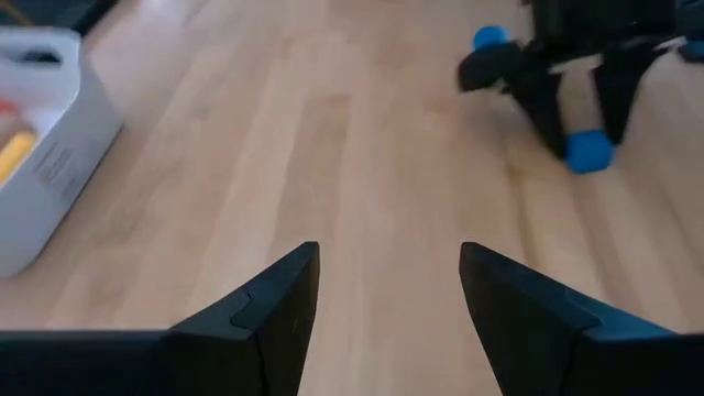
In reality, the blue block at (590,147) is 4 centimetres wide.
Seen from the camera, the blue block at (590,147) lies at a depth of 29 centimetres.
